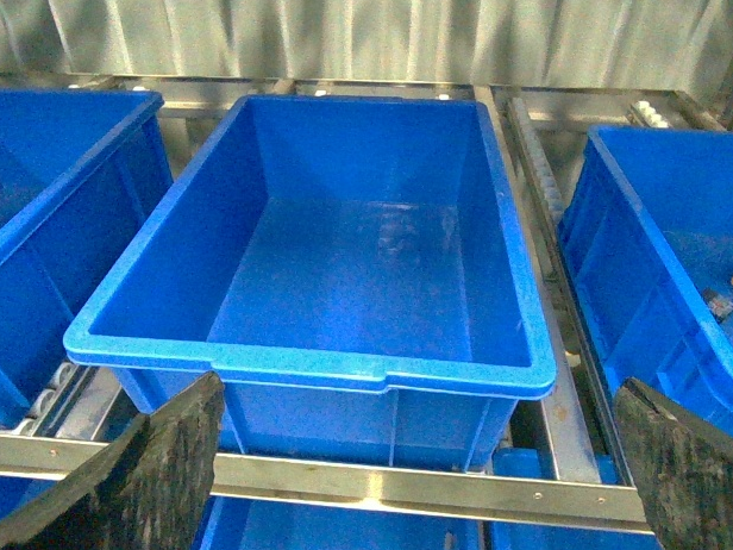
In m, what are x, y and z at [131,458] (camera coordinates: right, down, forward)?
(-0.037, 0.029, 0.075)

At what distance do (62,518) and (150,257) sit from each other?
401 mm

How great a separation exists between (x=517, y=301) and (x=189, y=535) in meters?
0.335

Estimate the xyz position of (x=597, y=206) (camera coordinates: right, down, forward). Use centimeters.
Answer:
(28.5, -8.4, 58.2)

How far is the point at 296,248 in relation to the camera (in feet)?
2.266

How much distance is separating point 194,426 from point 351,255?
0.594 meters

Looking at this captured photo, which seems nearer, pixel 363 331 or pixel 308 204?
pixel 363 331

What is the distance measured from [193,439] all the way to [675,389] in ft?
1.423

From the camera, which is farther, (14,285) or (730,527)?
(14,285)

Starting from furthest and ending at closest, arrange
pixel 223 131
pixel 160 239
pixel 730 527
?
1. pixel 223 131
2. pixel 160 239
3. pixel 730 527

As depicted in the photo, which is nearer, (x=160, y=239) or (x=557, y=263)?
(x=160, y=239)

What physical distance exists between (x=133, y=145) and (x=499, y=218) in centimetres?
49.4

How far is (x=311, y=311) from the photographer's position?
0.588 m

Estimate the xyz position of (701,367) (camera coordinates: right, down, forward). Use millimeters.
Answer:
(257, 71, 358)

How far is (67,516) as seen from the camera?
62 millimetres

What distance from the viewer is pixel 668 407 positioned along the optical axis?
87mm

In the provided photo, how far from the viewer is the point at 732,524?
0.071 meters

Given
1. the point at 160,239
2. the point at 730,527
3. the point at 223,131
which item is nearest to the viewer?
the point at 730,527

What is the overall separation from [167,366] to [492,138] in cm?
47.9

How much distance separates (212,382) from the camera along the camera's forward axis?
0.331 ft

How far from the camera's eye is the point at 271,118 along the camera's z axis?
716mm

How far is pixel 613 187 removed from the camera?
543 mm

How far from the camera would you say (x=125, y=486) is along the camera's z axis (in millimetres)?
73
